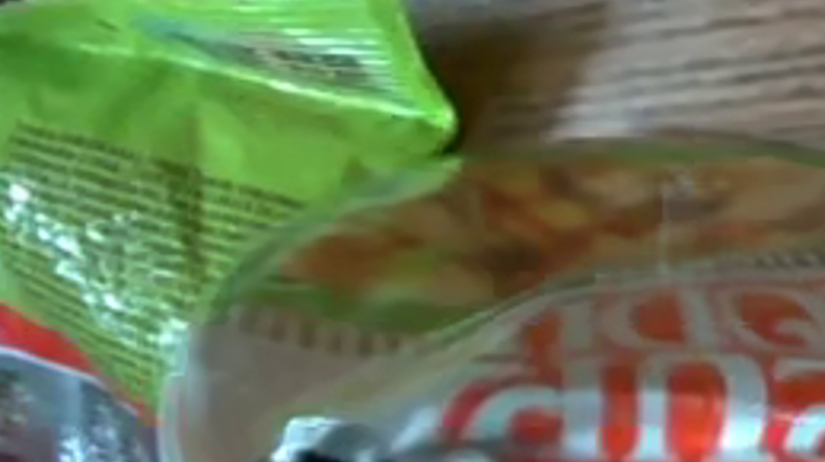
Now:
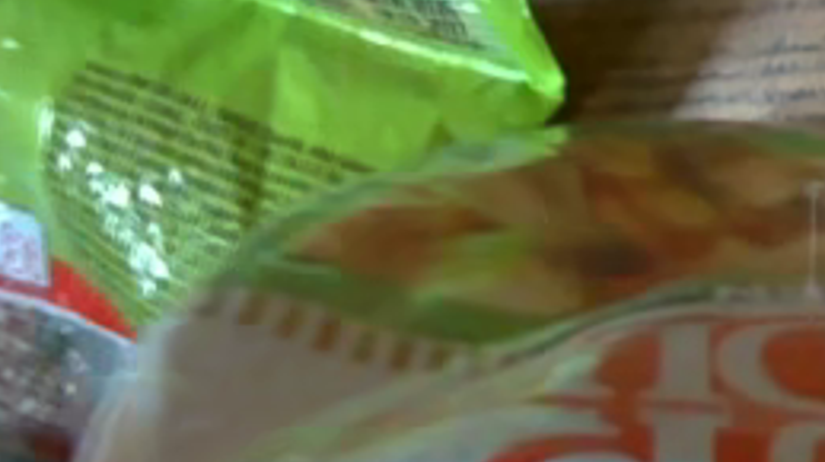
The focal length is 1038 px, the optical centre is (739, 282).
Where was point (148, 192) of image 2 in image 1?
[94, 236]
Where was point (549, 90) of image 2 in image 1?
[443, 123]
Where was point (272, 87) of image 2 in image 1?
[197, 136]
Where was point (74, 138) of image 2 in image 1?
[17, 193]
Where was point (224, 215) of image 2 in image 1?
[168, 250]
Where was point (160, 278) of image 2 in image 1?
[115, 310]
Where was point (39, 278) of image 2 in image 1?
out of view
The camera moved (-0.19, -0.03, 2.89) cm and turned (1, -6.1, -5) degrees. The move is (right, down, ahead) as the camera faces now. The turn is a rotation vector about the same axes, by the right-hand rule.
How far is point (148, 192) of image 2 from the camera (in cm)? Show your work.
Same point in image 1: (94, 236)
Lens distortion: small
Corrected for the turn = (94, 236) rotated by (-1, 6.1, 5) degrees = (244, 208)
Shift in x = 244 - 148 = 96 px
Pixels from centre = 244 - 739 = -495 px
Depth = (focal length * move right - pixels from centre * move ahead) / shift = (1038 * (-0.19) - (-495) * 2.89) / 96 = (-197.22 - (-1430.55)) / 96 = 1233.33 / 96 = 12.8 cm
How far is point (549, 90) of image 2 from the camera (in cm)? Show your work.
Same point in image 1: (443, 123)
Lens distortion: small
Corrected for the turn = (443, 123) rotated by (-1, 6.1, 5) degrees = (574, 125)
Shift in y = 125 - 90 = 35 px
Pixels from centre = 125 - 282 = -157 px
Depth = (focal length * move down - pixels from centre * move ahead) / shift = (1038 * (-0.03) - (-157) * 2.89) / 35 = (-31.14 - (-453.73)) / 35 = 422.59 / 35 = 12.1 cm
